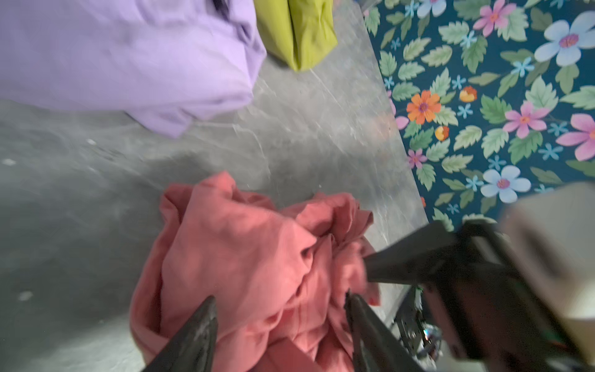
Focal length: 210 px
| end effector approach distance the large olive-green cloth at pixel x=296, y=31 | 24 centimeters |
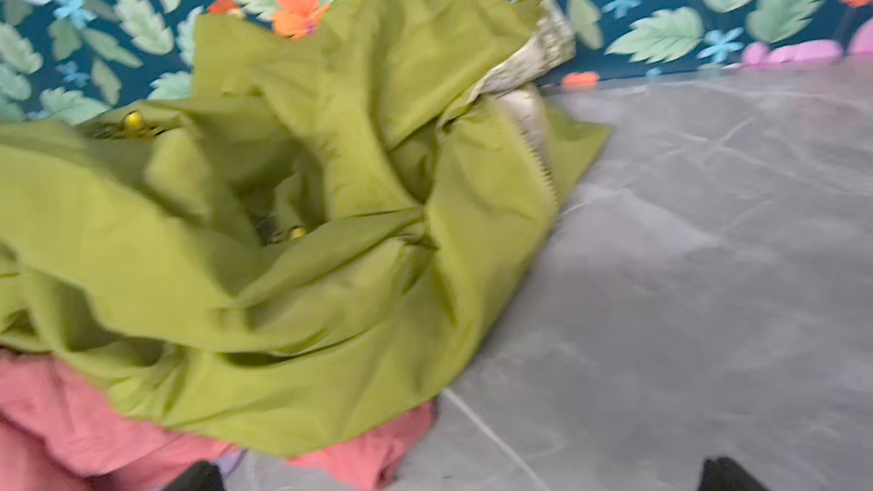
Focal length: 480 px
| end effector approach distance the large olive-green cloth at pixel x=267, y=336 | 11 centimeters |
